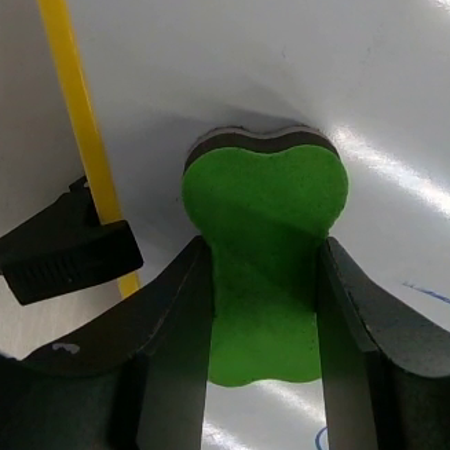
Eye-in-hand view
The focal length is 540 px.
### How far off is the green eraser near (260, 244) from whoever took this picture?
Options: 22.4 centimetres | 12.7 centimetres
12.7 centimetres

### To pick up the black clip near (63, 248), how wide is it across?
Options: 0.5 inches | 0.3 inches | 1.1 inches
1.1 inches

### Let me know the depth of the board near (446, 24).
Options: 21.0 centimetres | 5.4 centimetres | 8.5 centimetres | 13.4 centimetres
13.4 centimetres

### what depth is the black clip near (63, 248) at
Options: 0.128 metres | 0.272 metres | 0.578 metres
0.128 metres

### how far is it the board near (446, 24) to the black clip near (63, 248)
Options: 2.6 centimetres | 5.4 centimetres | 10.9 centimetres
10.9 centimetres

